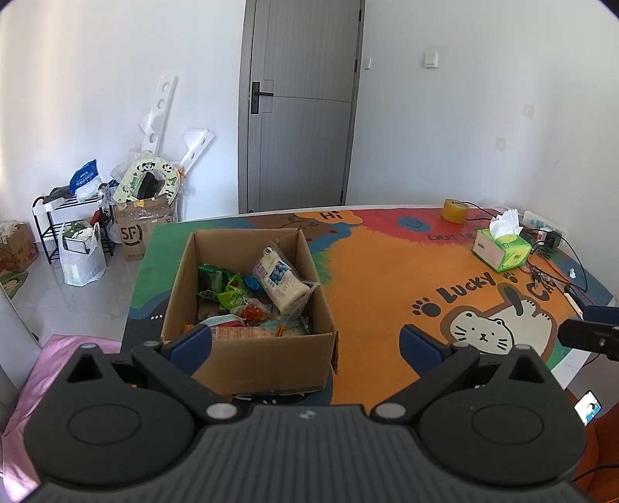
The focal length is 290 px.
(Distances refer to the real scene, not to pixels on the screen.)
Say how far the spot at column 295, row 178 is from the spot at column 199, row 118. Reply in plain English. It comes to 0.836 m.
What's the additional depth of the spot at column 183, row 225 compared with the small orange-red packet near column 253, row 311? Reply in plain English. About 0.301 m further away.
